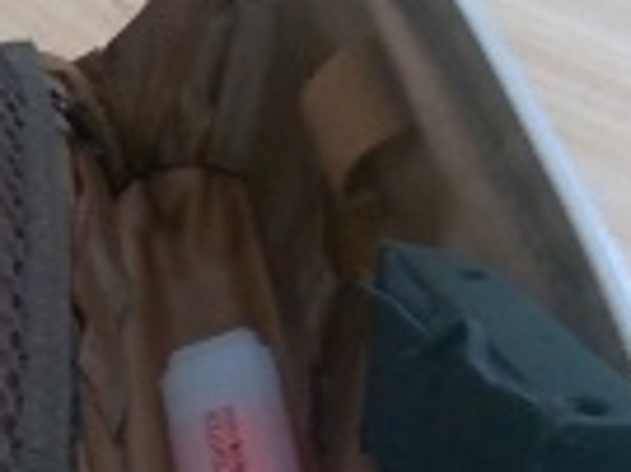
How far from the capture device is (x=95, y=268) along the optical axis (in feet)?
0.77

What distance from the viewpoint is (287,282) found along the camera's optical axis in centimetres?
23.3

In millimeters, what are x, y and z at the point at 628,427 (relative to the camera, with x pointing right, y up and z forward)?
(21, -13, 76)

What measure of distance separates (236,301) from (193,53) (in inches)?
2.40

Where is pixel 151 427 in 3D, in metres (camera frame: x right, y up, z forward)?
(-0.035, -0.041, 0.214)

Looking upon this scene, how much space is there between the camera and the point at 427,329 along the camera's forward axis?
9.0cm

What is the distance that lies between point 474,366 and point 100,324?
0.508ft

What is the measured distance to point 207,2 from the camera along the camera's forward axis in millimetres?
239

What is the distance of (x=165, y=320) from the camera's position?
23.6cm

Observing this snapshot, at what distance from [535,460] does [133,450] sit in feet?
0.48

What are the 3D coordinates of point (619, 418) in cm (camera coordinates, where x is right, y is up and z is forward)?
(2.0, -1.3, 7.7)

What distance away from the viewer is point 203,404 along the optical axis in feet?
0.70

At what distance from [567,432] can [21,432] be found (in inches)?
3.83

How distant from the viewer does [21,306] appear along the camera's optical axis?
169 millimetres

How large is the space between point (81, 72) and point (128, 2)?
0.339 ft

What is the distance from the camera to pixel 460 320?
0.09 meters

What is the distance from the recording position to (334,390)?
0.694 feet
